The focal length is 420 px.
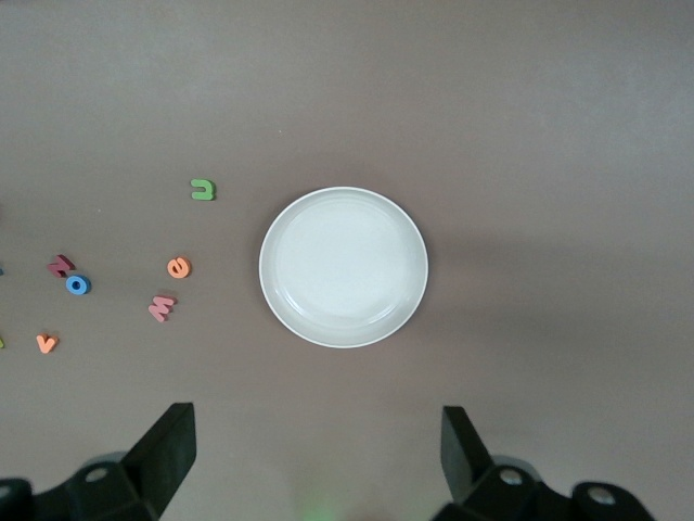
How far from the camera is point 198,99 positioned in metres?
0.464

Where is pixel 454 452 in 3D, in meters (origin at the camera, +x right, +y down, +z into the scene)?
(0.033, 0.059, 0.130)

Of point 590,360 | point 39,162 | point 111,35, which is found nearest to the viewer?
point 111,35

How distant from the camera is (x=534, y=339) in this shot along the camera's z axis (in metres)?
0.543

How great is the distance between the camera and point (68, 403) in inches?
22.83

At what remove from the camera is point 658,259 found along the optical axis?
51.1 centimetres

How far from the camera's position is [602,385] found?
56.2 cm

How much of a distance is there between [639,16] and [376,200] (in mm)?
335

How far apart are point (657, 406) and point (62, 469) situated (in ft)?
2.795

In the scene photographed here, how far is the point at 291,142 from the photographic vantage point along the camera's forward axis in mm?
477

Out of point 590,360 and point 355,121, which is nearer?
point 355,121

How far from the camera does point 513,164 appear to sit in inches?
18.98

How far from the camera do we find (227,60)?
1.485 ft

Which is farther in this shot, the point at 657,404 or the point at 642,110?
the point at 657,404

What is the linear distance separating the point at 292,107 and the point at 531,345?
0.420m

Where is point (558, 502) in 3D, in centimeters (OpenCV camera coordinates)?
(5.1, 5.9, 10.2)

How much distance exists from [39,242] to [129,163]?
15.8cm
